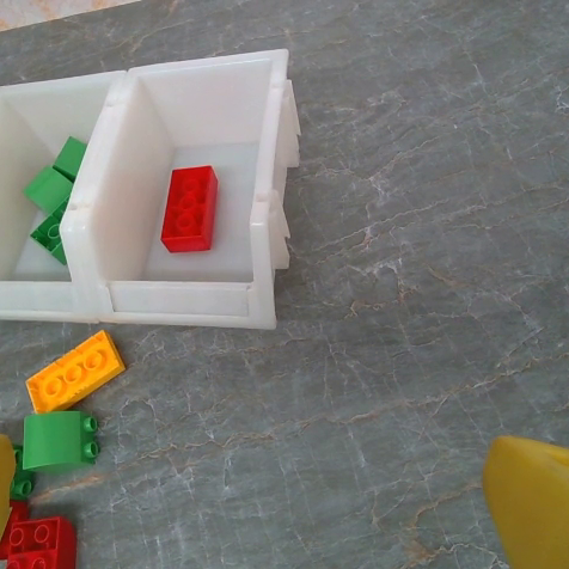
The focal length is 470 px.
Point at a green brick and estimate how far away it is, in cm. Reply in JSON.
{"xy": [59, 439], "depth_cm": 28.2}
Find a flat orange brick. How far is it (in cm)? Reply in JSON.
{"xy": [75, 369], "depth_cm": 31.6}
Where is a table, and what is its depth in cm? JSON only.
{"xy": [435, 299], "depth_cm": 29.0}
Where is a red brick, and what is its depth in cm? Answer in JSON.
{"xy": [42, 544], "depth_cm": 26.1}
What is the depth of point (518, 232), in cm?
29.6
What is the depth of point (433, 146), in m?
0.34
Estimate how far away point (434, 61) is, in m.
0.38
